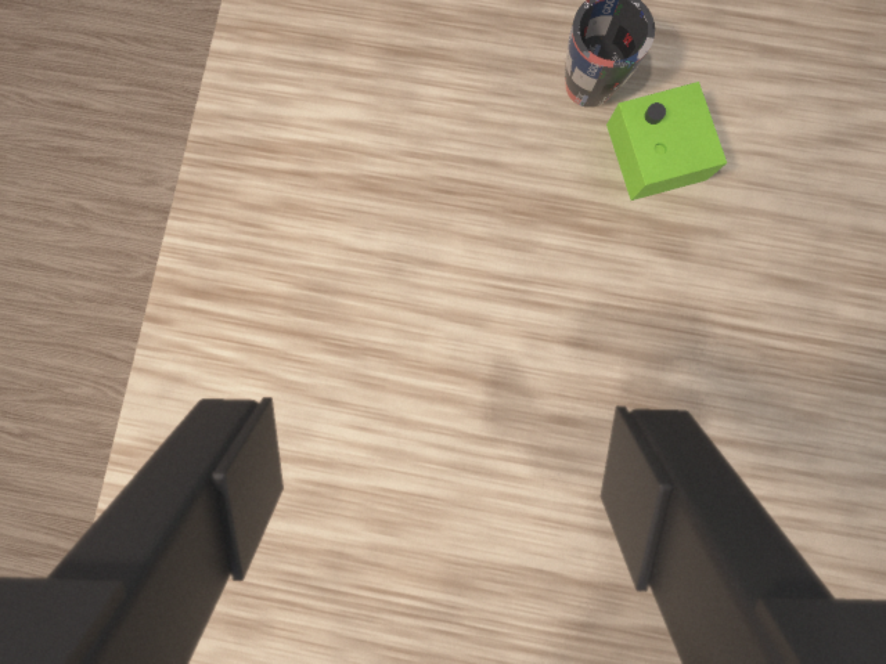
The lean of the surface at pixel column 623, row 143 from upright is 1 deg.
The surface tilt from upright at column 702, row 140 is 90 deg.
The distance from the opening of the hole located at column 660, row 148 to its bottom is 0.003 metres.
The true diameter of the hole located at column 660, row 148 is 0.009 metres.
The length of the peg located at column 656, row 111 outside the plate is 0.007 metres.
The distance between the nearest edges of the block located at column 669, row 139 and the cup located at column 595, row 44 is 0.011 metres.
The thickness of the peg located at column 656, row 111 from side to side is 0.014 metres.
